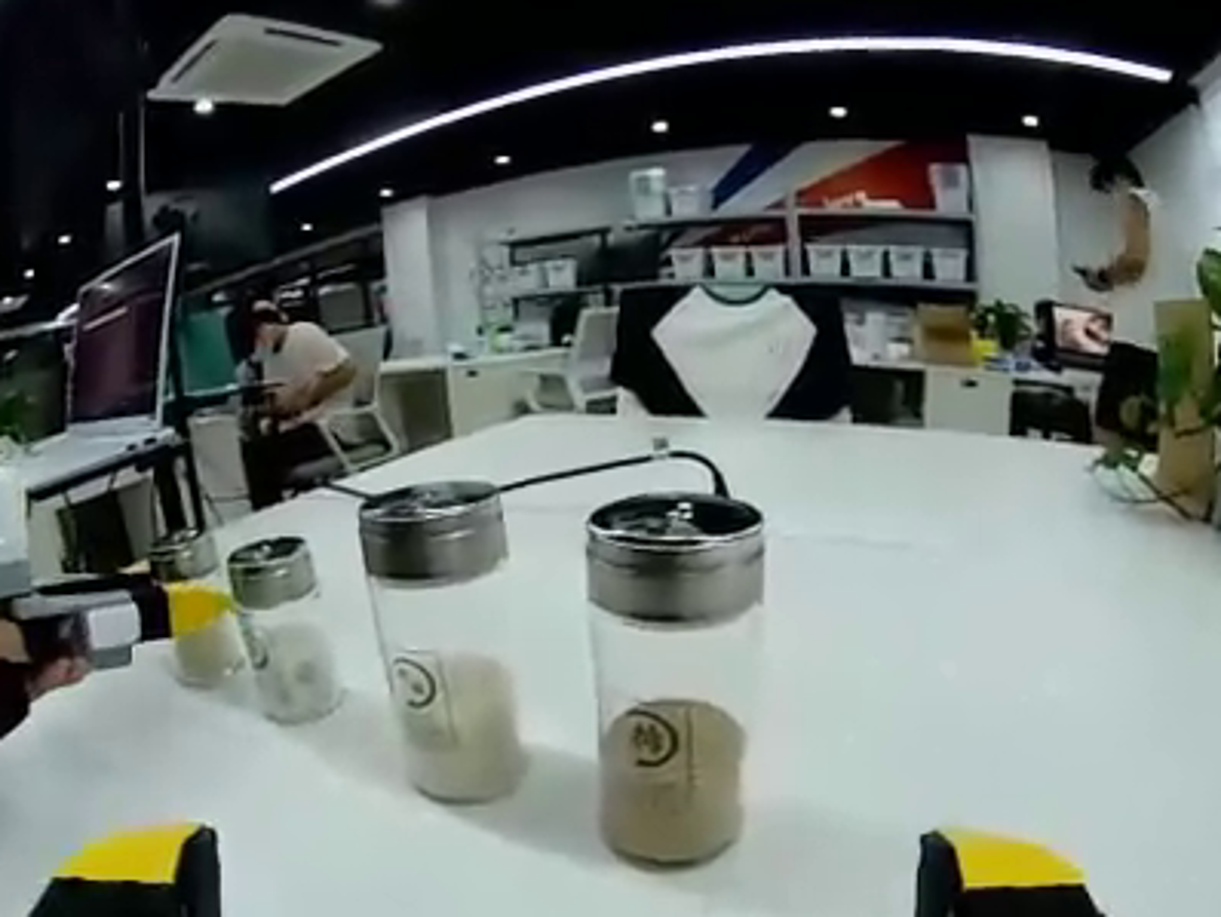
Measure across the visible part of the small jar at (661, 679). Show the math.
Real span ≈ 4.8 cm
Opposite edges: (599, 679), (756, 679)
Span in pixels = 756 - 599 = 157 px
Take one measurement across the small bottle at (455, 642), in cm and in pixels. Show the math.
Real span ≈ 4.5 cm
Opposite edges: (383, 653), (502, 636)
Span in pixels = √((502 - 383)² + (653 - 636)²) = 120 px
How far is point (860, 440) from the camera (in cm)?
88.4
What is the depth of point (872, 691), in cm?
29.5
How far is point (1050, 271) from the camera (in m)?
3.466
